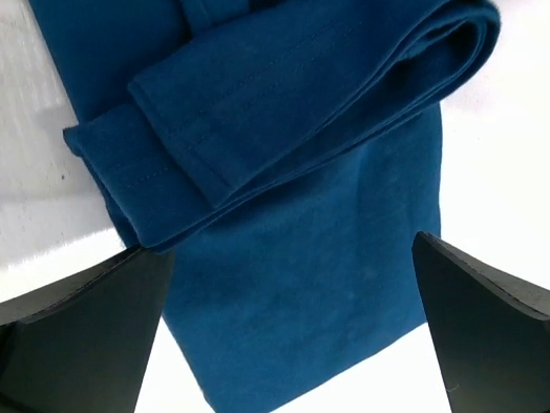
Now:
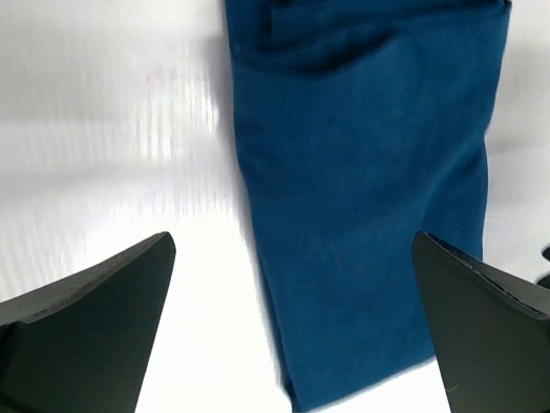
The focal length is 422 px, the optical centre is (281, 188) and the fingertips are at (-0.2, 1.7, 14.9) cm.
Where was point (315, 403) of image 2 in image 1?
out of view
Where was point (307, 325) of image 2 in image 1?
[212, 333]
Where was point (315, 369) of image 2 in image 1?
[233, 381]
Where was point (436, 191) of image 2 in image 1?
[371, 148]
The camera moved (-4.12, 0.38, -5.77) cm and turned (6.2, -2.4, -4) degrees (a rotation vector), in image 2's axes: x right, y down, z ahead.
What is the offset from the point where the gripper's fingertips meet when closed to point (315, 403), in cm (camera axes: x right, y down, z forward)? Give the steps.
Match in image 1: out of view, so can't triangulate
Depth by eye: about 25.0 cm
Right of the camera = (x - centre x) * depth / focal length = (315 - 281) * 25.0 / 422 = 2.0 cm
Down from the camera = (y - centre y) * depth / focal length = (403 - 188) * 25.0 / 422 = 12.7 cm
From the fingertips = (right, down, depth) - fingertips = (2.0, 12.7, 25.0) - (-0.2, 1.7, 14.9) = (2.2, 11.0, 10.1) cm
Between the fingers? no
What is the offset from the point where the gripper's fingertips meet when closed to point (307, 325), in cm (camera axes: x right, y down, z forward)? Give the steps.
Match in image 1: (212, 333)
Lens distortion: small
With the camera's turn undone = (212, 333) rotated by (-6.2, 2.4, 4) degrees = (215, 380)
Disparity in x = 215 - 307 = -92 px
Pixels from centre = 215 - 281 = -66 px
Depth = (focal length * move right - pixels from centre * move ahead) / disparity = (422 * (-4.12) - (-66) * (-5.77)) / (-92) = (-1738.64 - 380.82) / (-92) = -2119.46 / (-92) = 23.0 cm
Right of the camera = (x - centre x) * depth / focal length = (307 - 281) * 23.0 / 422 = 1.4 cm
Down from the camera = (y - centre y) * depth / focal length = (325 - 188) * 23.0 / 422 = 7.5 cm
From the fingertips = (right, down, depth) - fingertips = (1.4, 7.5, 23.0) - (-0.2, 1.7, 14.9) = (1.6, 5.8, 8.1) cm
Between the fingers? no
